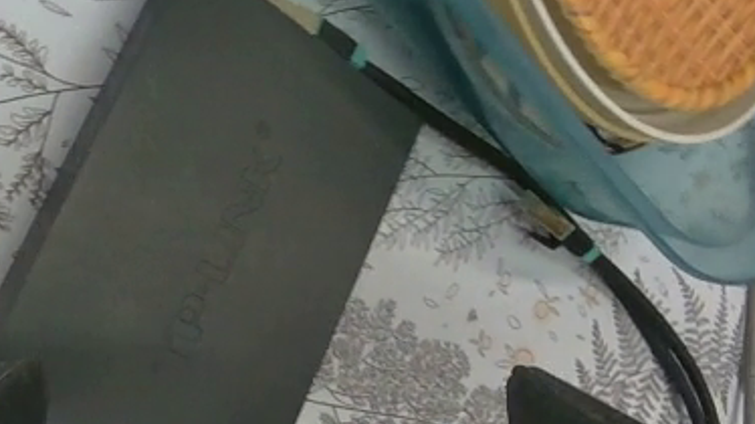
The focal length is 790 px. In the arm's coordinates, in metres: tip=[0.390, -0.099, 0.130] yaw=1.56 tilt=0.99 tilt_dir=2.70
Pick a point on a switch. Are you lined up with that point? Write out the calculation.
Switch: at (196, 241)
Going straight down, the gripper lands at: (107, 344)
Offset right in the picture ≈ 0.027 m
Offset up in the picture ≈ 0.030 m
Picture right, in the arm's axes = (cos(yaw), sin(yaw)) = (cos(1.56), sin(1.56)) = (0.011, 1.000)
Picture up, in the arm's axes = (-sin(yaw), cos(yaw)) = (-1.000, 0.011)
Move = offset right × picture right + offset up × picture up = 0.027 × (0.011, 1.000) + 0.030 × (-1.000, 0.011) = (-0.030, 0.027) m
Target = tip + move = (0.390, -0.099) + (-0.030, 0.027) = (0.360, -0.072) m
Distance to move = √((-0.030)² + 0.027²) = 0.040 m
Lined up (within 0.02 m)? 0.040 ≥ 0.02, so no
